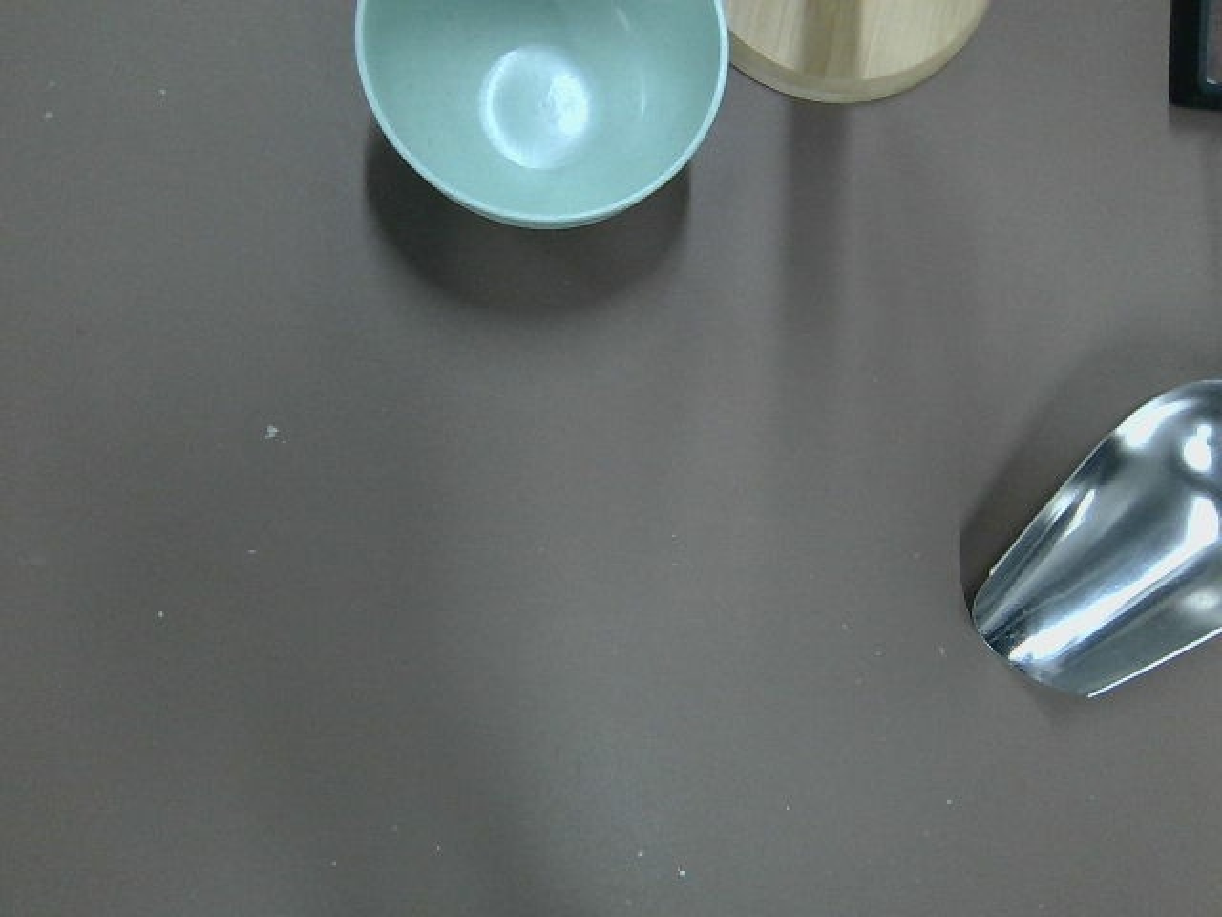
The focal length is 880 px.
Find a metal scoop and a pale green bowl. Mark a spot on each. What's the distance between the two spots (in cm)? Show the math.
Metal scoop: pixel (1104, 591), depth ≈ 37.2 cm
Pale green bowl: pixel (548, 113), depth ≈ 36.5 cm
Offset across the image ≈ 30.7 cm
Depth offset = 37.2 - 36.5 = 0.7 cm
Distance = √(offset across the image² + depth offset²) = √(30.7² + 0.7²) = 30.7 cm
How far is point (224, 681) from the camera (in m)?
0.35
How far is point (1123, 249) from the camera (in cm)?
39.5
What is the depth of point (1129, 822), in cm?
38.4
